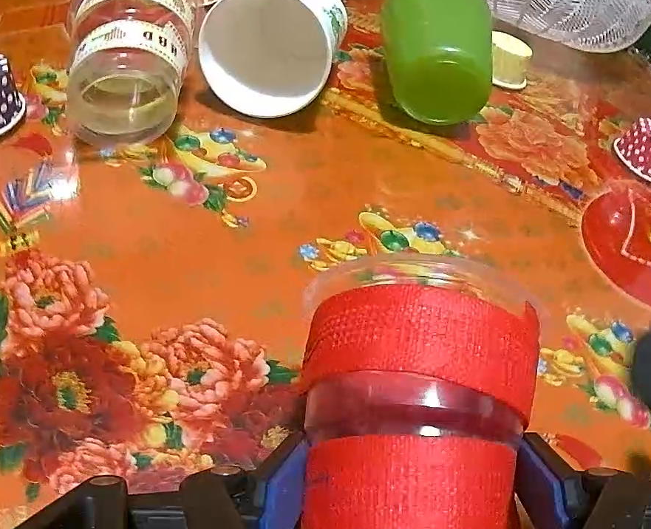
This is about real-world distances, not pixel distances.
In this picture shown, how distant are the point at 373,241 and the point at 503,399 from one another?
13.0cm

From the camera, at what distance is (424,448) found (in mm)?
115

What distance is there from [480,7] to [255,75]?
0.478 feet

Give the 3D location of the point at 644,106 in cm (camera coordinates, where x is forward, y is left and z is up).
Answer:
(44.6, -29.5, 15.9)

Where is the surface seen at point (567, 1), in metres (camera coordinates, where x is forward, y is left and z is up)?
(0.371, -0.181, 0.215)

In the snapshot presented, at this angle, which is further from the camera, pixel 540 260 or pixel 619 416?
pixel 540 260

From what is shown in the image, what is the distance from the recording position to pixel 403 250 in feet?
0.80

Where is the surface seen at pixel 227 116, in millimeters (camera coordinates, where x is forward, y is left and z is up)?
(285, 53, 79)

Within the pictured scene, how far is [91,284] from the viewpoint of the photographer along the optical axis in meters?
0.20

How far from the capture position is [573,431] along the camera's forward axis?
19.8 cm

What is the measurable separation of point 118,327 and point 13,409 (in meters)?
0.05

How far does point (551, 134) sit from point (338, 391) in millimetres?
297

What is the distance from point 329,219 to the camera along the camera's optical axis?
0.25 meters

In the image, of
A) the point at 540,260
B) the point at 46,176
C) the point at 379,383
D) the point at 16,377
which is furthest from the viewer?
the point at 540,260

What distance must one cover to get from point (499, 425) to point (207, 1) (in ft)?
1.19

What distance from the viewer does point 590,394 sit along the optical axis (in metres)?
0.21

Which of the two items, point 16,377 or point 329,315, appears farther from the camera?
point 16,377

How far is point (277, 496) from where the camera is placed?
11.2 cm

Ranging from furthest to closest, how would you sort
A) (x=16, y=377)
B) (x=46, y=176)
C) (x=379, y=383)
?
(x=46, y=176) > (x=16, y=377) > (x=379, y=383)

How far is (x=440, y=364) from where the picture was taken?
0.399ft

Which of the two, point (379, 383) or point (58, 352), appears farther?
point (58, 352)

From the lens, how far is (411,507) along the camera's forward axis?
0.361 feet

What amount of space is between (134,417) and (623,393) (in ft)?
0.66
